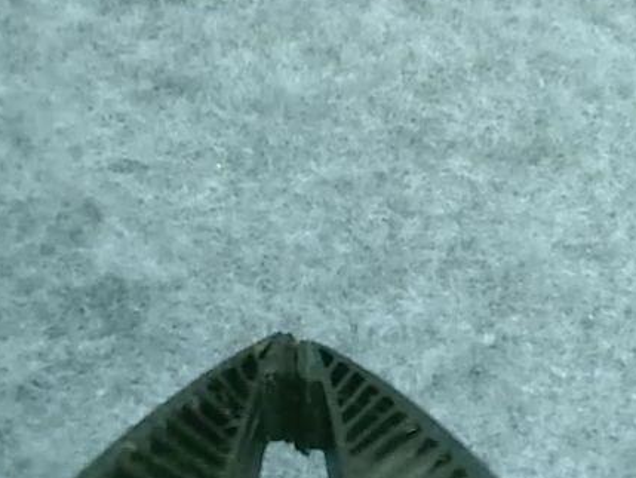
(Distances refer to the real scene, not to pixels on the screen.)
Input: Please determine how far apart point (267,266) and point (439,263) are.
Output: approximately 3.9 cm
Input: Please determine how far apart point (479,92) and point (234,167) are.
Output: approximately 6.2 cm
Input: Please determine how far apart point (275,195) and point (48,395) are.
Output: approximately 6.0 cm
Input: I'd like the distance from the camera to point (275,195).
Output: approximately 14.8 cm
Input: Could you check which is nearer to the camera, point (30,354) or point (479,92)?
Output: point (30,354)
